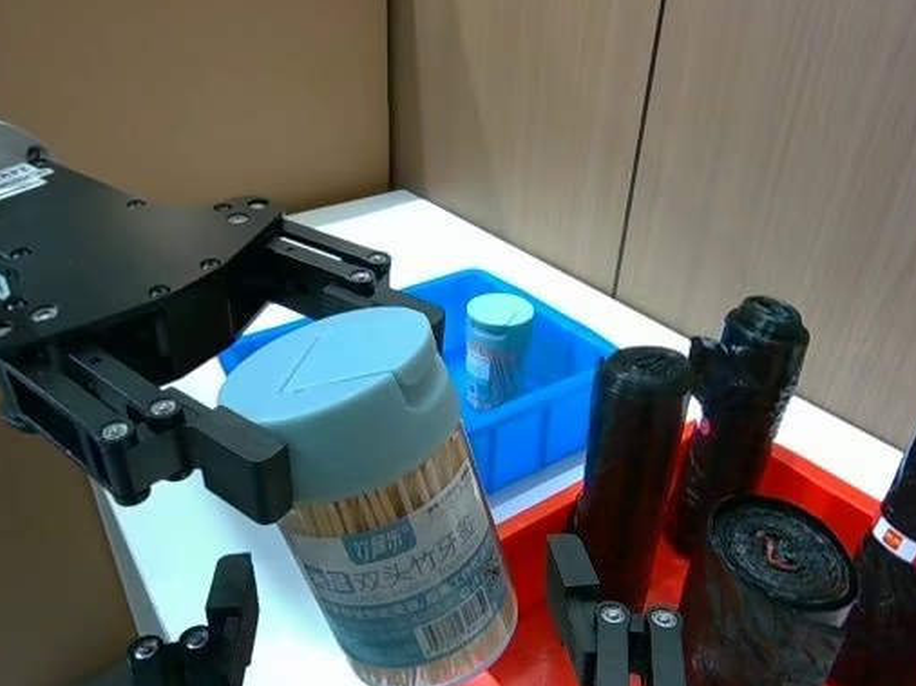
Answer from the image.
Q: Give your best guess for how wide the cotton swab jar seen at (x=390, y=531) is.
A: Looks like 1.7 inches.
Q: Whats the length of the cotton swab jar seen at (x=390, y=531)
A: Roughly 3.5 inches at its longest.
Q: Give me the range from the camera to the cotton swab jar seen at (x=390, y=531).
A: Looks like 5.7 inches.
